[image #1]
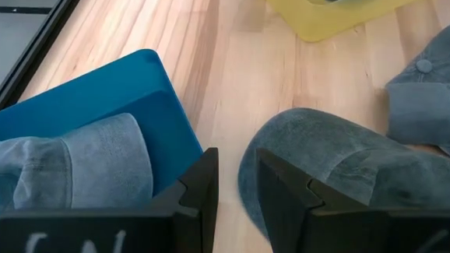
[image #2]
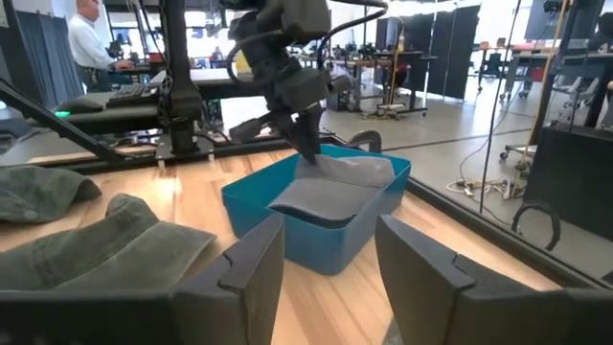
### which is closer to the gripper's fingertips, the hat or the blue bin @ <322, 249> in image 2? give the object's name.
The blue bin

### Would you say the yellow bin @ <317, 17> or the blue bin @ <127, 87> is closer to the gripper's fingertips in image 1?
The blue bin

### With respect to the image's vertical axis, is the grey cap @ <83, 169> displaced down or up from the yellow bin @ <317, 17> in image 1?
Down

